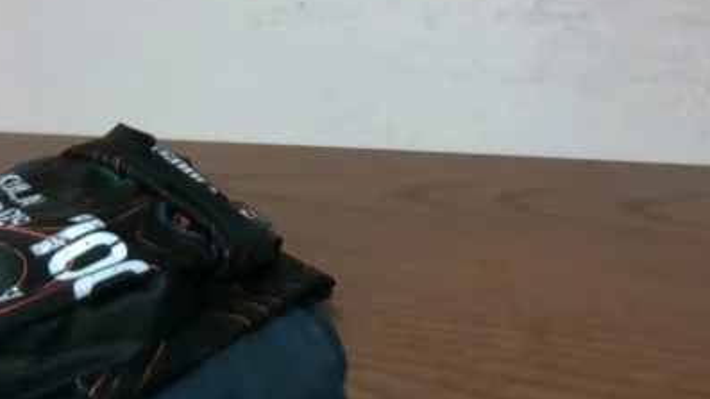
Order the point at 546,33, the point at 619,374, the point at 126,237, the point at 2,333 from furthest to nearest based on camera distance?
the point at 546,33 → the point at 619,374 → the point at 126,237 → the point at 2,333

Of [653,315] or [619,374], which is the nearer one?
[619,374]

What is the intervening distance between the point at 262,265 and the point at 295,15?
341 millimetres

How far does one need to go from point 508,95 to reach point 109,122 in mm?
437

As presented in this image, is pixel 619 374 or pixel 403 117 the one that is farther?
pixel 403 117

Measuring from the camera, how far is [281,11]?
0.584 meters

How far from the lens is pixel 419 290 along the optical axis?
1.325ft

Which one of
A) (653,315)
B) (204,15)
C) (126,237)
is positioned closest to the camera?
(126,237)

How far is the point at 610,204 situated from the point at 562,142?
107 millimetres

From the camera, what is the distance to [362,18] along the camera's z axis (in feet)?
1.880

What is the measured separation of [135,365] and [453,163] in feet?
1.357

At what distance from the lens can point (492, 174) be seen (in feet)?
1.879

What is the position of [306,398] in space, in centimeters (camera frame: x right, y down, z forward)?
(-2.4, 9.8, 28.2)

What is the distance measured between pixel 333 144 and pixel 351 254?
8.59 inches

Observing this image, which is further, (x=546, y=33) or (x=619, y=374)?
(x=546, y=33)

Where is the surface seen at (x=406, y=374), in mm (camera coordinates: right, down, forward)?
(30, 102, 331)

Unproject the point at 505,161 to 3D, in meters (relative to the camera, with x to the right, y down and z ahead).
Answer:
(0.156, -0.038, 0.599)

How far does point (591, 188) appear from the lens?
0.542 m

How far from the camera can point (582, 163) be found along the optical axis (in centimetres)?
59.3

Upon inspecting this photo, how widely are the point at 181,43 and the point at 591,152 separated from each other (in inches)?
17.24

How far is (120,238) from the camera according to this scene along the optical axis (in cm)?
27.1

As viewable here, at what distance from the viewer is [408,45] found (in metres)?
0.577

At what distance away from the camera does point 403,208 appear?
51.0 cm
